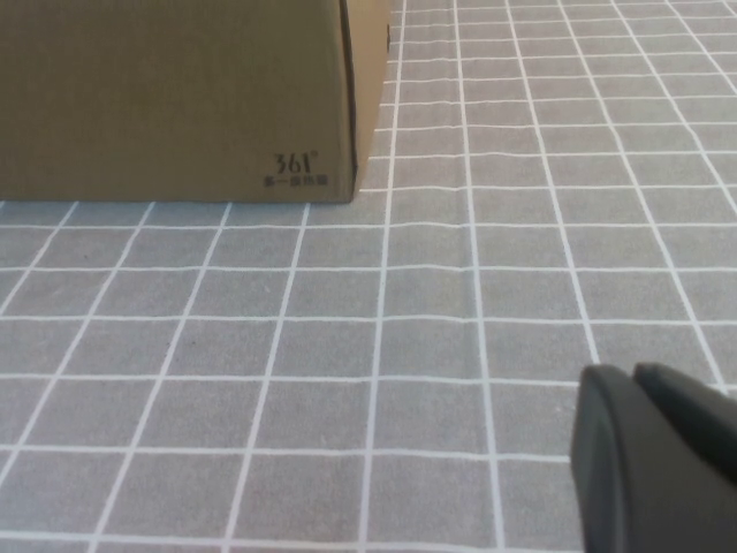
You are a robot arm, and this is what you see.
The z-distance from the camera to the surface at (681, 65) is 543 mm.
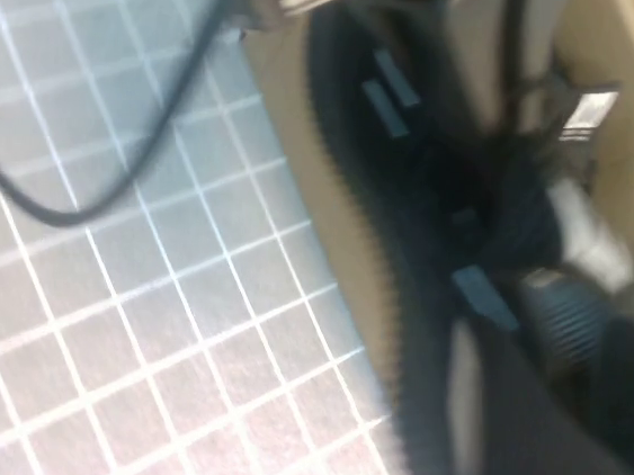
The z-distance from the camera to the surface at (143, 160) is 445 mm.
